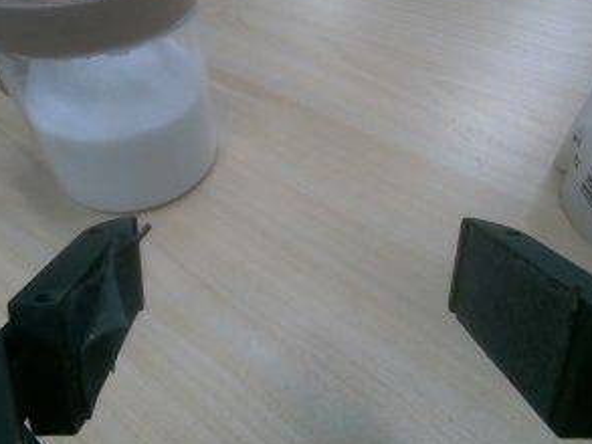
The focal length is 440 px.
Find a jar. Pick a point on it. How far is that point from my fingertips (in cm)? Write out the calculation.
Where the fingertips would meet: pixel (290, 245), depth ~ 11.2 cm
Jar: pixel (87, 33), depth ~ 12.8 cm
Ahead = object depth - fingertip depth = 12.8 - 11.2 = 1.6 cm
Right of the fingertips ~ -5.8 cm
Down from the fingertips ~ -6.1 cm
Total distance = sqrt(ahead**2 + right**2 + down**2) = sqrt(1.6**2 + (-5.8)**2 + (-6.1)**2) = 8.6 cm
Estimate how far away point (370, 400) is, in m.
0.141
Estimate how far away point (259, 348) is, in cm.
15.5
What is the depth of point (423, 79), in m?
0.254
